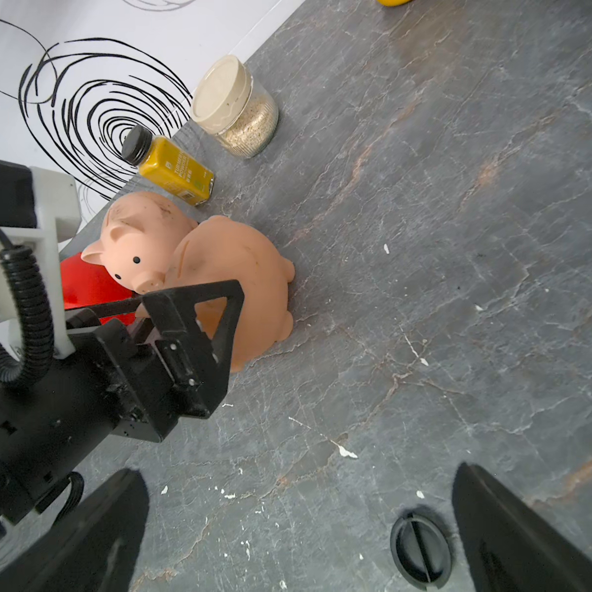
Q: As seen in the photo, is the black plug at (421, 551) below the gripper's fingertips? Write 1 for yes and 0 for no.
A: 1
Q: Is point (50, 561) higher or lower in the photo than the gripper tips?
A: lower
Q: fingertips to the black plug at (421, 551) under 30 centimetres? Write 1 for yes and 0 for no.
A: 1
